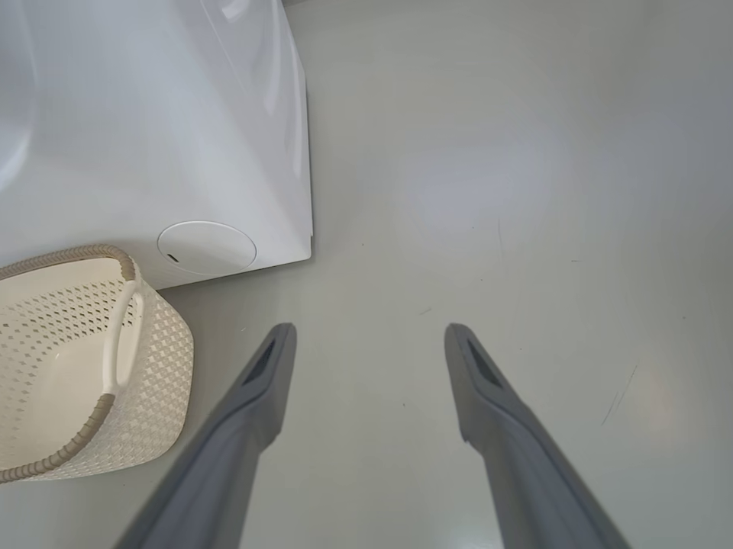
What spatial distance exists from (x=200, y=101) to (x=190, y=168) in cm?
7.3

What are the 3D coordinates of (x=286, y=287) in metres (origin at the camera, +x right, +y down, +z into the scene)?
(-0.104, 0.018, 0.489)

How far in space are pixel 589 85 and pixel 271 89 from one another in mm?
474

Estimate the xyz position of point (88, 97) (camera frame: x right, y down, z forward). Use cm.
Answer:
(-20.6, -13.1, 26.6)

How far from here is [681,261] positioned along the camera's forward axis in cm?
40.2

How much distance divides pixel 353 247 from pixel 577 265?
0.27 metres

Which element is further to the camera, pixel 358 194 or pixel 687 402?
pixel 358 194

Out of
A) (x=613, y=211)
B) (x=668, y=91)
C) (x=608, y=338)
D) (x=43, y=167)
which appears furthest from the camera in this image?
(x=668, y=91)

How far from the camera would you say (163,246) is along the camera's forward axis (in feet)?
1.40

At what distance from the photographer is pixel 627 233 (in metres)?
0.43

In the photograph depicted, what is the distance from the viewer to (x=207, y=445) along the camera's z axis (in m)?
0.06

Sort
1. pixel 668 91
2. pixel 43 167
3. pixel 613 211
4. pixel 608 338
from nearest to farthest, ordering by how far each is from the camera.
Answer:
pixel 43 167, pixel 608 338, pixel 613 211, pixel 668 91

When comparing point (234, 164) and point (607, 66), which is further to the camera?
point (607, 66)

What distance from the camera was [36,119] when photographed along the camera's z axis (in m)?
0.27

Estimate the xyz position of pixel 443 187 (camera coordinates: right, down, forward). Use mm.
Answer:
(107, -120, 520)

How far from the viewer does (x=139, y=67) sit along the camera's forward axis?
0.25 meters

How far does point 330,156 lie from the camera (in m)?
0.60

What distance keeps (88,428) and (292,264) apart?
0.946ft

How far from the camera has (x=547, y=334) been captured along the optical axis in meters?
0.39

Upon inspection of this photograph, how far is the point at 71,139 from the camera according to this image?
0.29 metres

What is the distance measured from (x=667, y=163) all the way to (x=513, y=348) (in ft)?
1.06

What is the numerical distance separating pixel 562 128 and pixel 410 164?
0.22 m

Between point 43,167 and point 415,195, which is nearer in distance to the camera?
point 43,167
